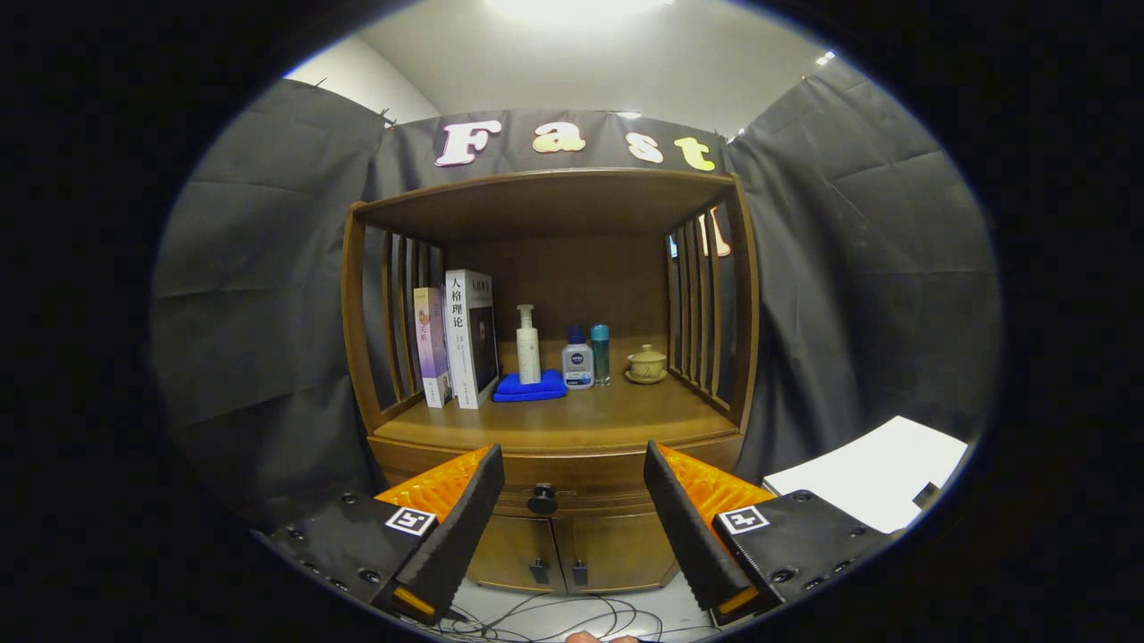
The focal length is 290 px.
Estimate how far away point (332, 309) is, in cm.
70.8
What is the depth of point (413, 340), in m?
0.490
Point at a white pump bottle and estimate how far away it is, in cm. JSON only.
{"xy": [525, 333], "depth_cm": 58.8}
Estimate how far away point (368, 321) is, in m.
0.792
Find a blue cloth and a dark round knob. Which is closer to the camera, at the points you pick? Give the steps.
Blue cloth: pixel (514, 391), depth ≈ 51.6 cm
Dark round knob: pixel (542, 503), depth ≈ 30.5 cm
Depths: 30.5 < 51.6
Closer: dark round knob
